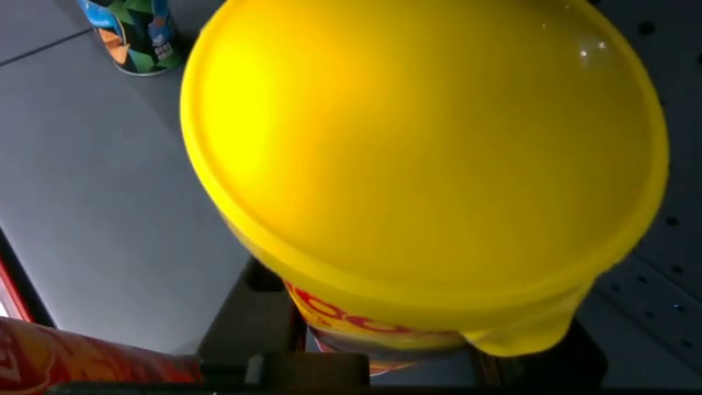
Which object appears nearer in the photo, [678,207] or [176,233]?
[678,207]

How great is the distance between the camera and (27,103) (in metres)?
0.32

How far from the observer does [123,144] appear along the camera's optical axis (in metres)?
0.30

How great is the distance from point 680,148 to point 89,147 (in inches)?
15.59

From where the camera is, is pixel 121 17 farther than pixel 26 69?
No

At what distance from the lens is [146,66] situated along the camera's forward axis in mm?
317

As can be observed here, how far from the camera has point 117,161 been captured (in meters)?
0.29

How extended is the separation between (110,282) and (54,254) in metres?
0.05

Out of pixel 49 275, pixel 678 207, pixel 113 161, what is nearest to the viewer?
pixel 678 207

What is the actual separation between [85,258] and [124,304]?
0.05m

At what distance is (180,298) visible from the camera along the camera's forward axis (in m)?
0.24

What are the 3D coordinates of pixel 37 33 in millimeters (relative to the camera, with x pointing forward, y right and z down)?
(367, -315, -168)

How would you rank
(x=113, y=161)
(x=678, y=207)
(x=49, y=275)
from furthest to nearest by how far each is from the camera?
(x=113, y=161) → (x=49, y=275) → (x=678, y=207)

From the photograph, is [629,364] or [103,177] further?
[103,177]

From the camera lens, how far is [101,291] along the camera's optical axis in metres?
0.24

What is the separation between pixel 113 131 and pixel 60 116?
5.1 centimetres

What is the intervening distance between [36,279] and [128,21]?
19.8cm

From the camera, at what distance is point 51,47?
0.36 m

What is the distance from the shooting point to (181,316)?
0.23 metres

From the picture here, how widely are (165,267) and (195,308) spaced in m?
0.04

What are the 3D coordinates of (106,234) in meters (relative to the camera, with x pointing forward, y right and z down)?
(0.256, -0.172, 0.026)

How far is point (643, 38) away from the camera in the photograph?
168mm

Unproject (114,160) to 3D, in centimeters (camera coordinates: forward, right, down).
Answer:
(28.9, -18.8, -3.0)
